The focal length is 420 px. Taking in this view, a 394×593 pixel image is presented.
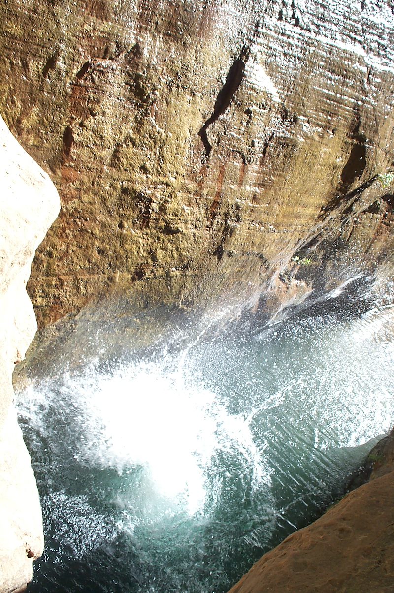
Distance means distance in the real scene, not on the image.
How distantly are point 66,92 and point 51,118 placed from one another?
18 centimetres

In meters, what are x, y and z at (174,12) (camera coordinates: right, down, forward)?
(-0.14, -1.80, 2.66)

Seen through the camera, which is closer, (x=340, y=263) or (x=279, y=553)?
(x=279, y=553)

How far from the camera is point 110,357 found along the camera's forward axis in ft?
12.1

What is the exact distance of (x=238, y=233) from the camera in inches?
141

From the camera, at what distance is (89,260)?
3.12 metres

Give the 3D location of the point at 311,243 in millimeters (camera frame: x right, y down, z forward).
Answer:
(1153, -528, 4215)

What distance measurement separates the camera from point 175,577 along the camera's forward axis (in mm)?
2531

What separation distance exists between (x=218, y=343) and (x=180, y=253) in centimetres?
129

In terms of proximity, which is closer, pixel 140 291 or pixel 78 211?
pixel 78 211

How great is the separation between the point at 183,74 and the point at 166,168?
621 millimetres

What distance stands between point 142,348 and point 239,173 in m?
1.74

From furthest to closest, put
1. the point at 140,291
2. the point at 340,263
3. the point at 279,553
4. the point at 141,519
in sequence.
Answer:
1. the point at 340,263
2. the point at 140,291
3. the point at 141,519
4. the point at 279,553

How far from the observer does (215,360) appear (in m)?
4.32

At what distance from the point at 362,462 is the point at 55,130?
3418 millimetres

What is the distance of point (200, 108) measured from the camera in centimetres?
297

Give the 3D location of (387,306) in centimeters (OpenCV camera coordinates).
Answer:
(244, 13, 538)

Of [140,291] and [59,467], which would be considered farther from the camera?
[140,291]

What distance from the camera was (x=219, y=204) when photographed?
11.0 ft

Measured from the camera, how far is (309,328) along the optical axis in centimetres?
513

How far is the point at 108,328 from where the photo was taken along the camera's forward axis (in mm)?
3561

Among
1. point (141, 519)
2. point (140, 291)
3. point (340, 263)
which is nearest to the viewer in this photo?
point (141, 519)

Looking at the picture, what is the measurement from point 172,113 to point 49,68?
816 millimetres
